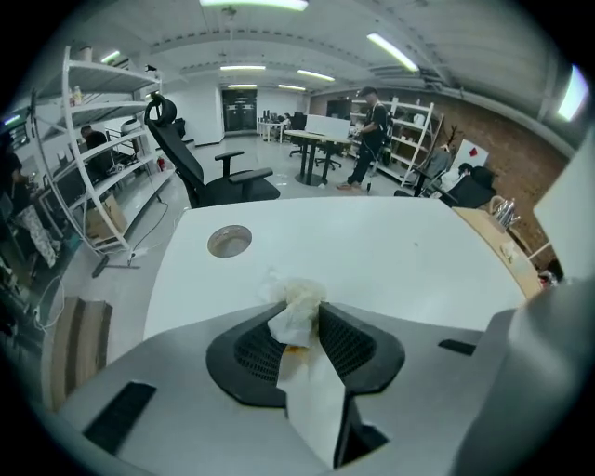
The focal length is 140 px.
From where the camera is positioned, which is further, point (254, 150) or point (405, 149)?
point (254, 150)

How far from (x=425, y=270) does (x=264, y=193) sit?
3.028ft

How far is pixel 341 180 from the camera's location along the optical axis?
96.93 inches

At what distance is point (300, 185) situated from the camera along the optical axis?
2139 millimetres

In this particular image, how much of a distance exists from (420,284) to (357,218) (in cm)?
14.2

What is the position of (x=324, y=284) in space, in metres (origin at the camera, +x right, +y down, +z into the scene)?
(0.025, 0.051, 0.142)

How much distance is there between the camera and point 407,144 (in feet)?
8.874

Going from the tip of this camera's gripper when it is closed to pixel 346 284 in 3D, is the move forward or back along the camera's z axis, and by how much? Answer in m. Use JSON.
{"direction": "forward", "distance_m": 0.034}

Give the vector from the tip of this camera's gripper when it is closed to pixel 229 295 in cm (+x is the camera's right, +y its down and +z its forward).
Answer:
(-7.8, 0.4, 1.2)

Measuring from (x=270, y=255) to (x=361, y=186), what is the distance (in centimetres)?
266.0

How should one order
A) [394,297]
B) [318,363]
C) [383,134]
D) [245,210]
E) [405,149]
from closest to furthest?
[318,363] → [394,297] → [245,210] → [383,134] → [405,149]

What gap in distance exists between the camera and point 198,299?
11.3 centimetres

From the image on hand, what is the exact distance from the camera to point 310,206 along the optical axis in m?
0.245

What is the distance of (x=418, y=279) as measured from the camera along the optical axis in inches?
6.07

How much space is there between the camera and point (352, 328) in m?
0.068

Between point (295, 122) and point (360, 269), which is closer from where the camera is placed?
point (360, 269)

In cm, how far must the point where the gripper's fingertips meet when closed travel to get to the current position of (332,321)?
3.1

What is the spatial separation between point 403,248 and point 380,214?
0.090 meters

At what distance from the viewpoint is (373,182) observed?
2.711 metres

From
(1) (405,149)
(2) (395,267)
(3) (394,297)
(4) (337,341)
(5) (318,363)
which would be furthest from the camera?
(1) (405,149)

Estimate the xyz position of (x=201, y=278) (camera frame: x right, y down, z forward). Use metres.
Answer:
(-0.107, 0.045, 0.129)

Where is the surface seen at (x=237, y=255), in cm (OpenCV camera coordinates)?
(-7.5, 2.3, 15.7)

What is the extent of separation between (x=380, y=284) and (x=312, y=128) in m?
2.148

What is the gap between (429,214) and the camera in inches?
11.97

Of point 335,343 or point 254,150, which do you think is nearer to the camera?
point 335,343

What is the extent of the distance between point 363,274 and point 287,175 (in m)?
2.527

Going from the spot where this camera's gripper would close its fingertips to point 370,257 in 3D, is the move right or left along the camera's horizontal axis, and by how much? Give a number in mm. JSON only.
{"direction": "right", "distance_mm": 83}
